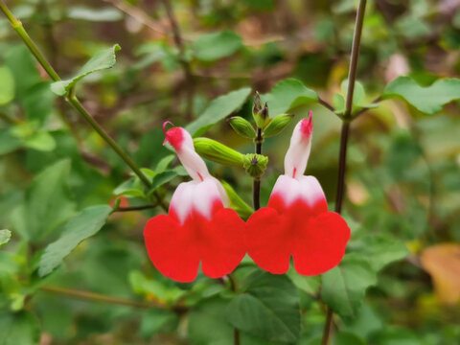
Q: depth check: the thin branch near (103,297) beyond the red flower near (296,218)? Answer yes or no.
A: Yes
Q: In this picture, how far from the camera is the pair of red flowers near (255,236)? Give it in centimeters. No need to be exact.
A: About 13 cm.
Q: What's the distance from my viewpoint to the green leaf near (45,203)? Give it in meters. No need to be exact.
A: Around 0.19 m.
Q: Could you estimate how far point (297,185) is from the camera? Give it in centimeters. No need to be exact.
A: Looks like 14 cm.
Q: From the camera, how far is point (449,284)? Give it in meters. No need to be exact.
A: Roughly 0.26 m from the viewpoint.
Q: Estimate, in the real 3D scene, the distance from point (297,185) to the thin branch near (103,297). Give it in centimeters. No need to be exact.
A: roughly 9 cm
